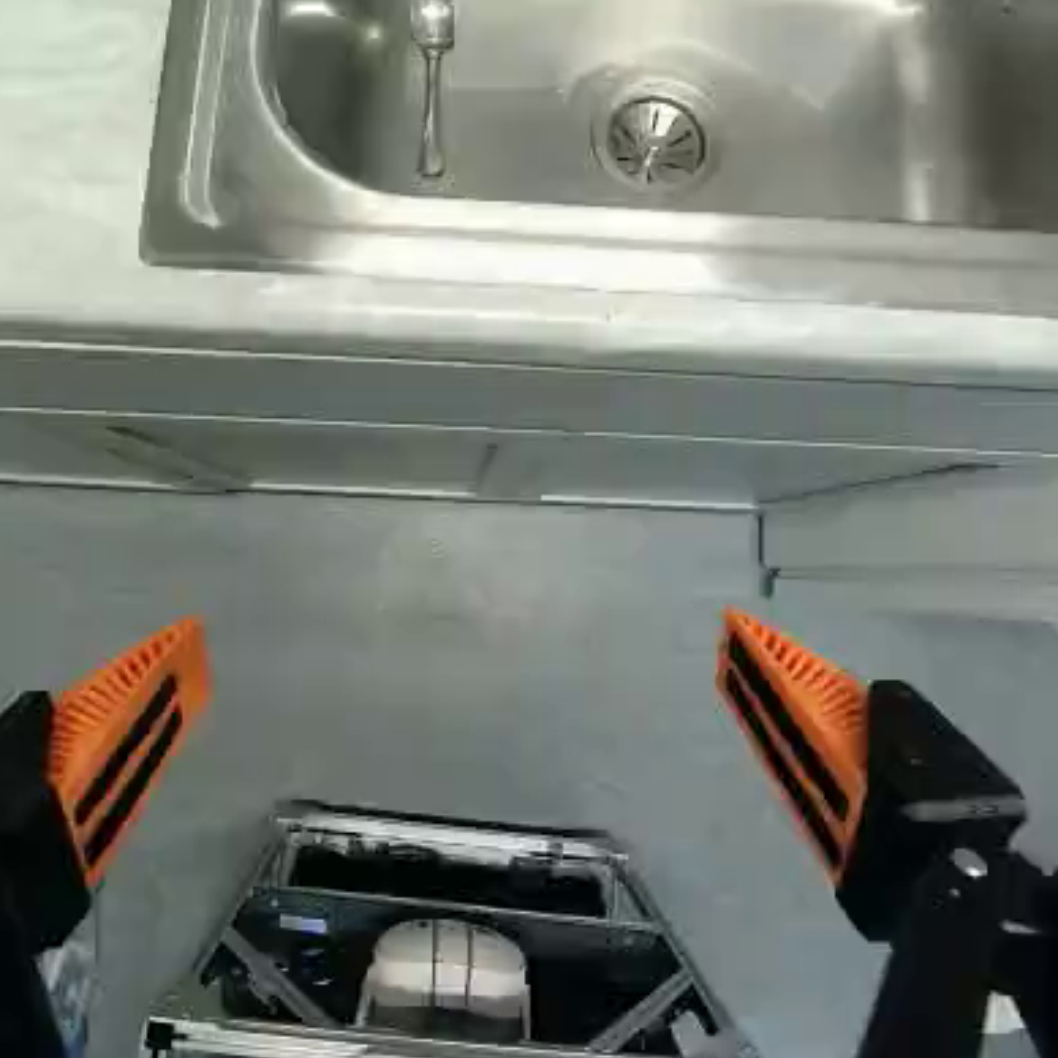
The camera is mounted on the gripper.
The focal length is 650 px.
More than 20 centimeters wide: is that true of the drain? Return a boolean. false
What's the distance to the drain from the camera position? It's 55.6 centimeters away.
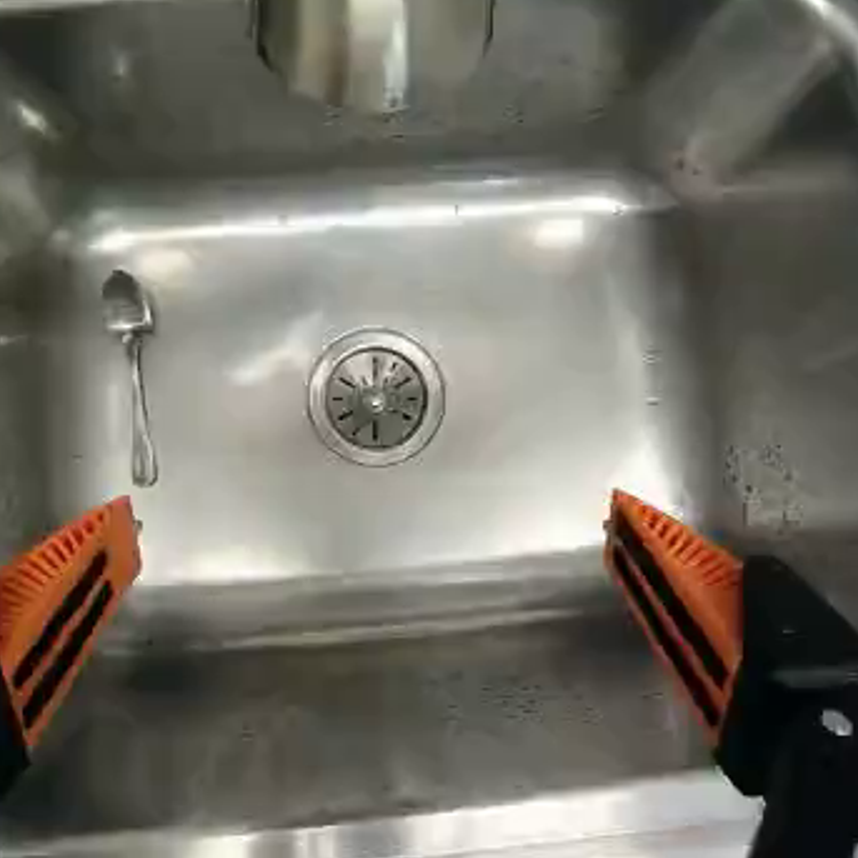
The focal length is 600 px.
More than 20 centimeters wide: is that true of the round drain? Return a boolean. false
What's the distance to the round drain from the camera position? It's 50.6 centimeters away.
